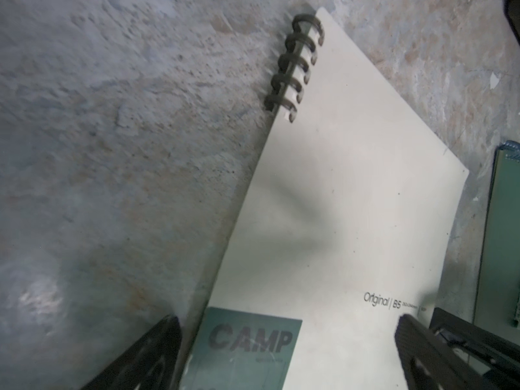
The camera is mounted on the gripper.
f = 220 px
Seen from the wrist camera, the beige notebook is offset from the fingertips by 30 millimetres to the right.
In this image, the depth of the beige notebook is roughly 137 millimetres.
